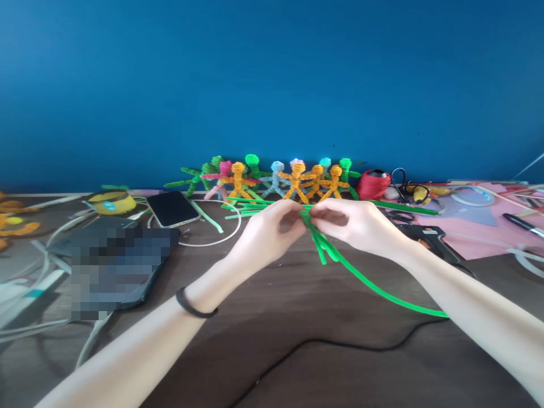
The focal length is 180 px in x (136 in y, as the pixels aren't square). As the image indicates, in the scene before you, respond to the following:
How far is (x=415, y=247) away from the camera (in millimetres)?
164

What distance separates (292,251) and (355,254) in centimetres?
10.7

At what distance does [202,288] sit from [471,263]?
0.413 metres

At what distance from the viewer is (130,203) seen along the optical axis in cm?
44.5

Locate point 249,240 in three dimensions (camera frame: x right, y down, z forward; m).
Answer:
(-0.023, 0.051, 0.197)

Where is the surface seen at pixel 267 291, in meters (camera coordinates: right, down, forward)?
(-0.006, 0.170, 0.265)

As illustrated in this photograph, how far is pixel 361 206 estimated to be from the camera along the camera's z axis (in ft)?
0.583

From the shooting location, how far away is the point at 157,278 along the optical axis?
0.985 feet

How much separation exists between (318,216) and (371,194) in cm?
24.9

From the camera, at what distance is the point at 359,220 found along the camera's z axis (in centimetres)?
17.7

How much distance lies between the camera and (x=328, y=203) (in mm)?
201

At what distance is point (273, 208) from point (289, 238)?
0.048m

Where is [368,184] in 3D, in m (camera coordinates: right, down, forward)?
(0.223, -0.061, 0.390)

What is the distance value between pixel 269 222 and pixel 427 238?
0.311 m

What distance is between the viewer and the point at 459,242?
289 millimetres

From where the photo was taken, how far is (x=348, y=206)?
0.183 meters

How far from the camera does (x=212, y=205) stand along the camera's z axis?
1.488ft

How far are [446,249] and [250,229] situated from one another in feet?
1.109
